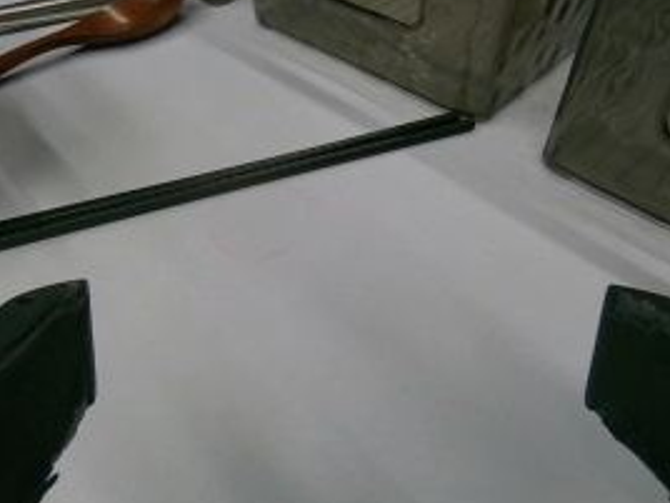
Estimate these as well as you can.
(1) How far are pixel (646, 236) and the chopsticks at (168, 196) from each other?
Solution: About 17 centimeters.
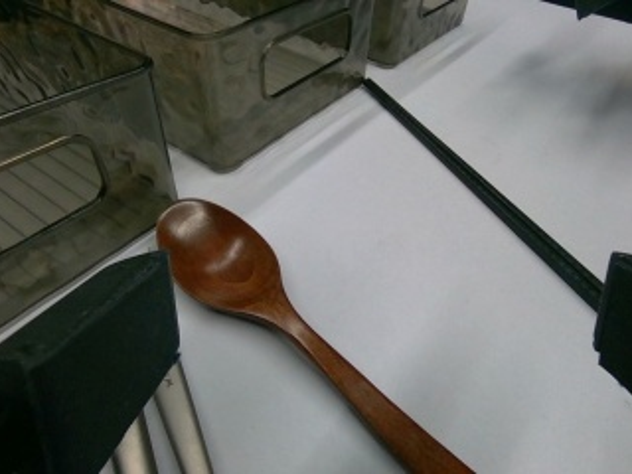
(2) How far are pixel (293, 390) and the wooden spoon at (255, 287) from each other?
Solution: About 4 centimeters.
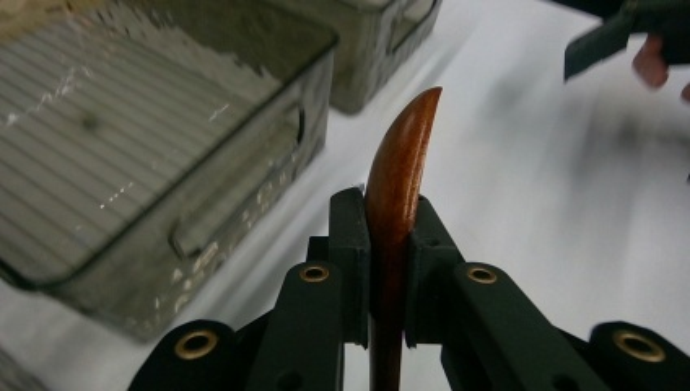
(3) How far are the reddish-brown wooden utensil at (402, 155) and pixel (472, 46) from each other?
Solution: About 28 centimeters.
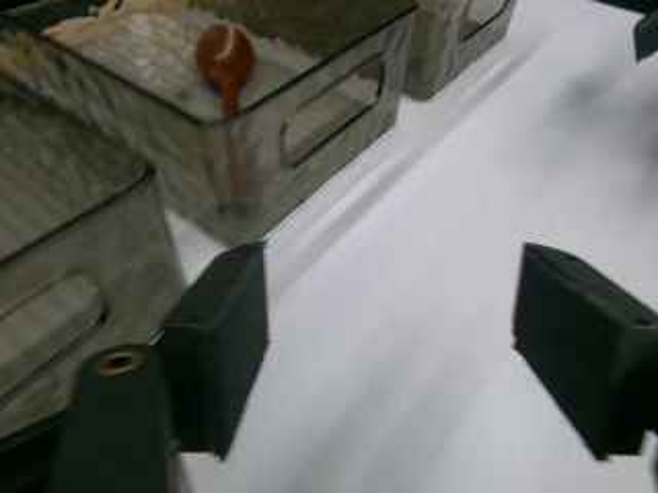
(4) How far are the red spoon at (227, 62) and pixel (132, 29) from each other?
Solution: About 12 centimeters.
